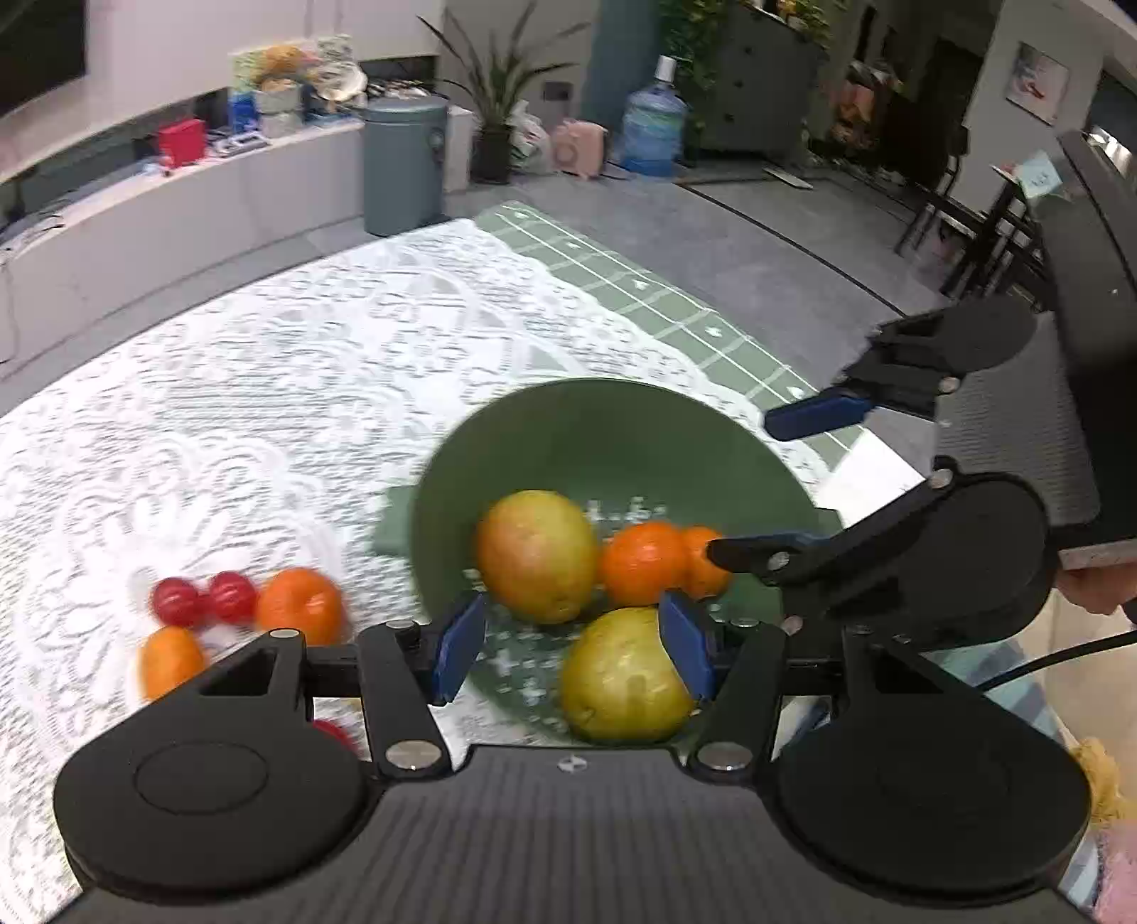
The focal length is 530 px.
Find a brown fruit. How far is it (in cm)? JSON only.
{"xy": [534, 544], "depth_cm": 23.8}
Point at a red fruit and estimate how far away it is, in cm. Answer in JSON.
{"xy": [231, 591], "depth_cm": 22.8}
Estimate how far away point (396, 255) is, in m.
0.506
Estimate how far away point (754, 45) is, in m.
1.926
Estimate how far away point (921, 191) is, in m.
3.543
